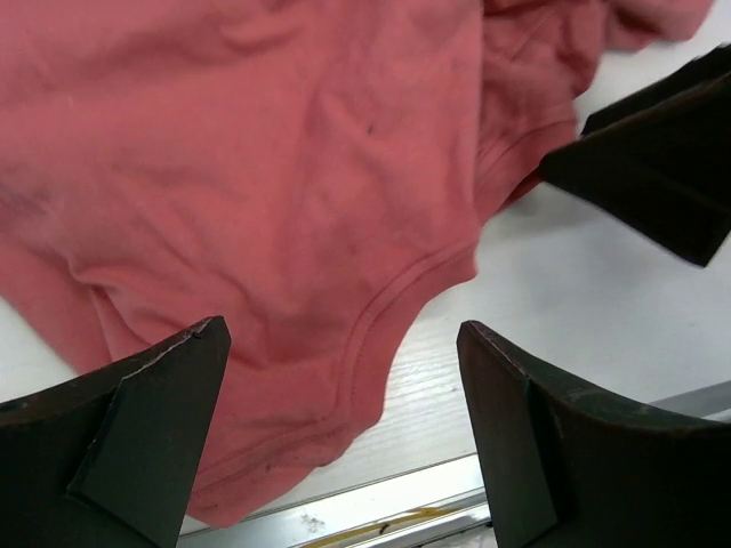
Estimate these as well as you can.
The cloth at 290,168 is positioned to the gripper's left.
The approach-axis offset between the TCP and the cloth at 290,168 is 95 mm.
